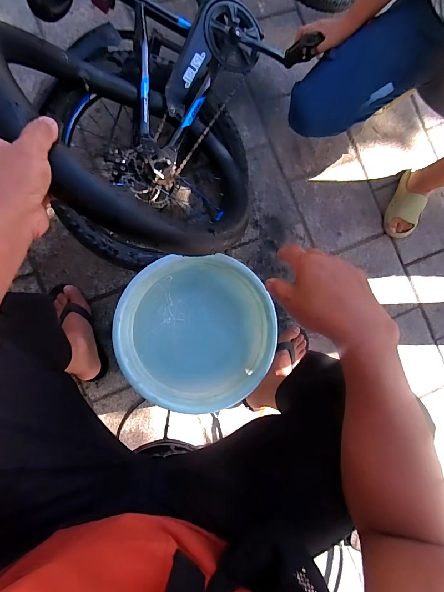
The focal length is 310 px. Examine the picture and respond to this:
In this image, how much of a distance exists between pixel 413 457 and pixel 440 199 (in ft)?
3.211

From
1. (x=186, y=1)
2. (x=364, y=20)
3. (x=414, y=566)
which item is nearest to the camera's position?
(x=414, y=566)

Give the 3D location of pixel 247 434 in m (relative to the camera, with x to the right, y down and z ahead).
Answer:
(0.041, 0.225, 0.505)

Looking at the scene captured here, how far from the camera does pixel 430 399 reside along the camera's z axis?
3.150 feet

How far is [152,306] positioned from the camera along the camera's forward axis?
2.939 feet

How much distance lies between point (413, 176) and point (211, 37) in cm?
66.5

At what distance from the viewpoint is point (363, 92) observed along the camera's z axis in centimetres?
72.0

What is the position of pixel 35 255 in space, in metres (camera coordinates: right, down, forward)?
(-0.493, -0.106, 0.824)

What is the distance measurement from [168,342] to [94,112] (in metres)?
0.672

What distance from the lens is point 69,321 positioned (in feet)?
2.492

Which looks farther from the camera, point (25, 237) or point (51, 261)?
point (51, 261)

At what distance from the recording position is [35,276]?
2.724 ft

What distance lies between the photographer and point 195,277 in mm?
898

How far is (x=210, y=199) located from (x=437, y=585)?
85.8cm

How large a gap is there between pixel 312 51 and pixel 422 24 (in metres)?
0.236

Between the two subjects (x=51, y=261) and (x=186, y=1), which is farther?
(x=186, y=1)

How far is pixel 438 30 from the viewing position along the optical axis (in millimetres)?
665

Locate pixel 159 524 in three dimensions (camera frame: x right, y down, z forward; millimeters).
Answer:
(-69, 251, 341)

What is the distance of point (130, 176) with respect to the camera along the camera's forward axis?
771 mm

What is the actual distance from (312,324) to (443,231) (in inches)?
35.97

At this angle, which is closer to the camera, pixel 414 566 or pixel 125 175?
pixel 414 566

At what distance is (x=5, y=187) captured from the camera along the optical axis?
0.303 meters

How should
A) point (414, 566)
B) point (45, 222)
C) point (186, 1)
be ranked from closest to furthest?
1. point (414, 566)
2. point (45, 222)
3. point (186, 1)
